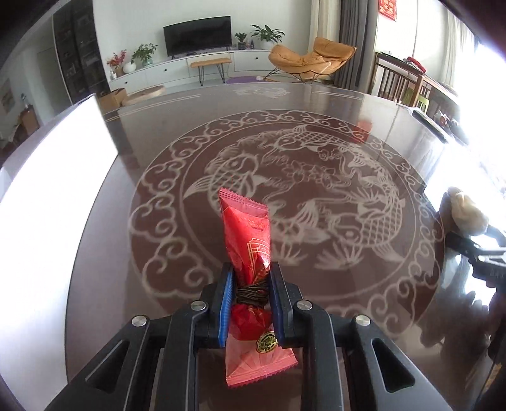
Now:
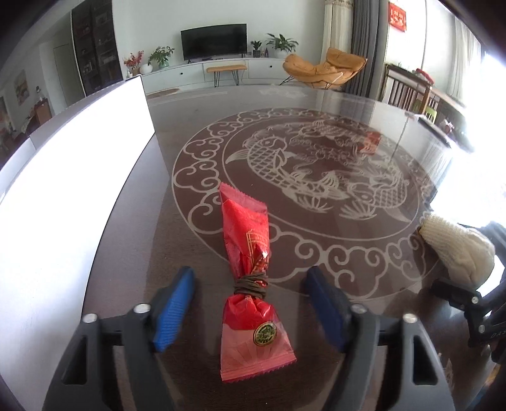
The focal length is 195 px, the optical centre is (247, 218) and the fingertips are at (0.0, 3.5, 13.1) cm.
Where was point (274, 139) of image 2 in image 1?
[243, 158]
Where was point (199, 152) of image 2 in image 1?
[157, 183]
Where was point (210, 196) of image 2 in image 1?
[164, 248]
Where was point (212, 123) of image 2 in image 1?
[176, 139]
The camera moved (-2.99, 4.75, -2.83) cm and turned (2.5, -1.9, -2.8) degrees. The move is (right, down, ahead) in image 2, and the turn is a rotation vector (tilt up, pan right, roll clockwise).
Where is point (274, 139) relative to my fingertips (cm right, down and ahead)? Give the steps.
In image 1: (243, 158)
Lens distortion: too large to triangulate
Depth ≈ 24.5 cm
Right of the camera ≈ 3.6 cm
Down from the camera ≈ -10.6 cm
Offset = (right, down, depth) - fingertips = (3.6, -10.6, 24.5) - (0.0, 3.5, 13.1) = (3.6, -14.1, 11.4) cm
Between the fingers? no
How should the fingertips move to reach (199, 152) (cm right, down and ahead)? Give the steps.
In image 1: (157, 183)
Lens distortion: small
Without the rotation = (157, 183) rotated by (-2.5, 1.9, 2.8) degrees = (167, 188)
Parallax in y = 188 - 152 = 36 px
Pixels from centre = 188 - 218 = -30 px
Depth = (focal length * move down - pixels from centre * move ahead) / parallax = (195 * 4.75 - (-30) * (-2.83)) / 36 = (926.25 - 84.9) / 36 = 841.35 / 36 = 23.4 cm
Right of the camera ≈ -6.2 cm
Down from the camera ≈ -8.4 cm
Offset = (right, down, depth) - fingertips = (-6.2, -8.4, 23.4) - (0.0, 3.5, 13.1) = (-6.2, -11.9, 10.3) cm
Between the fingers? no
